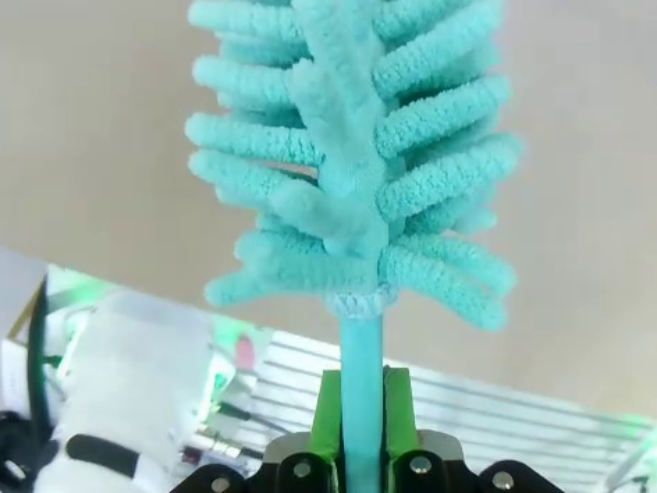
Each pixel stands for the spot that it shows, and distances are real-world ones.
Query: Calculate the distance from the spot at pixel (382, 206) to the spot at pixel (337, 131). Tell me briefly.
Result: Somewhere around 0.018 metres.
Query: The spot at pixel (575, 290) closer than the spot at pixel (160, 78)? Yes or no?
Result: no
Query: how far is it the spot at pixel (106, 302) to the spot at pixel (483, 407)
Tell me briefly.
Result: They're about 0.449 metres apart.
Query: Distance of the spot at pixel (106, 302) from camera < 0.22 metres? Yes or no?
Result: no
